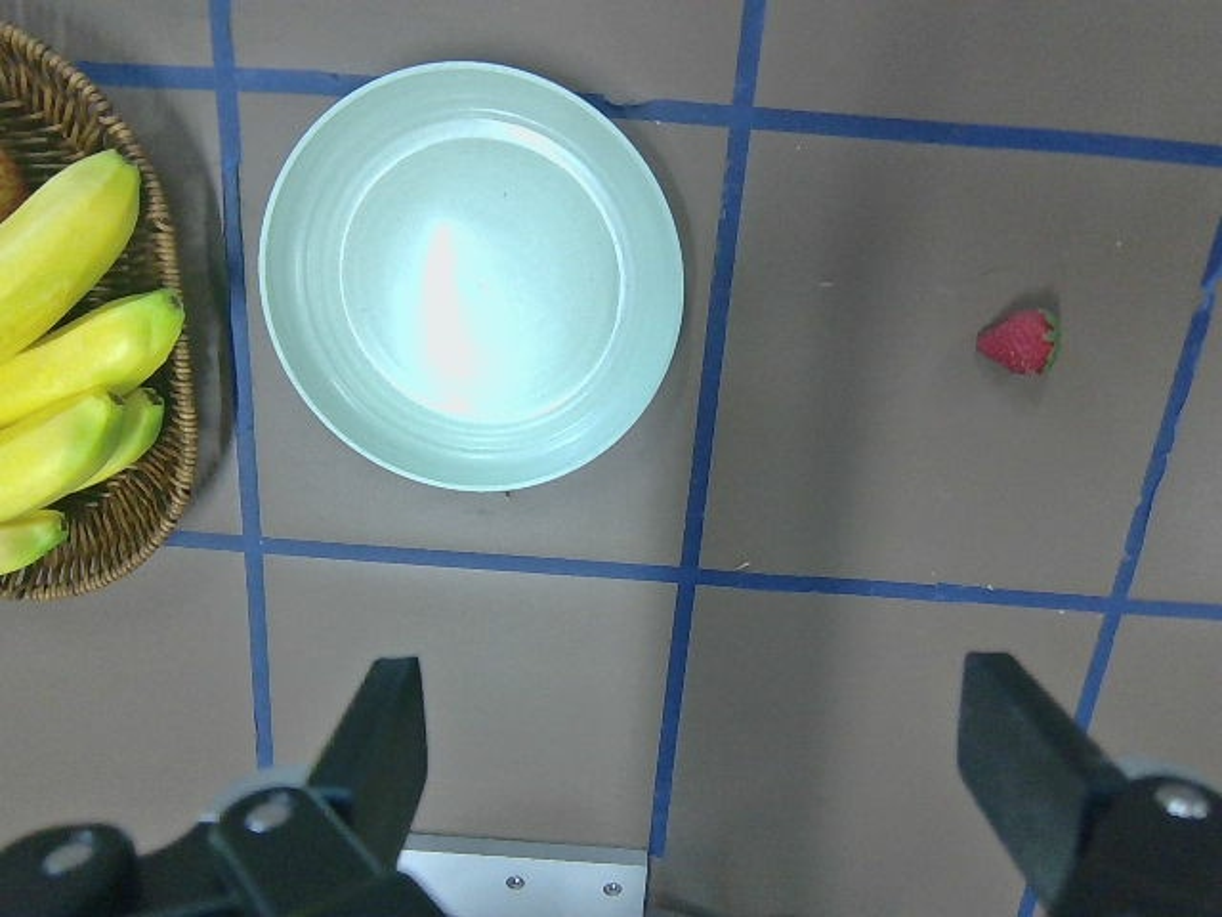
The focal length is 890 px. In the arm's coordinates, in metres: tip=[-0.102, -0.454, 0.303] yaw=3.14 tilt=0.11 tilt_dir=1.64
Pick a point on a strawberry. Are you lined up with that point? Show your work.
Strawberry: at (1020, 342)
Spot straight below the gripper: (657, 356)
Offset right in the picture ≈ 0.170 m
Offset up in the picture ≈ 0.003 m
Picture right, in the arm's axes = (cos(yaw), sin(yaw)) = (cos(3.14), sin(3.14)) = (-1.000, 0.002)
Picture up, in the arm's axes = (-sin(yaw), cos(yaw)) = (-0.002, -1.000)
Move = offset right × picture right + offset up × picture up = 0.170 × (-1.000, 0.002) + 0.003 × (-0.002, -1.000) = (-0.170, -0.003) m
Goal = tip + move = (-0.102, -0.454) + (-0.170, -0.003) = (-0.272, -0.457) m
Length of the move = √((-0.170)² + (-0.003)²) = 0.170 m
Lined up (within 0.02 m)? 0.170 ≥ 0.02, so no
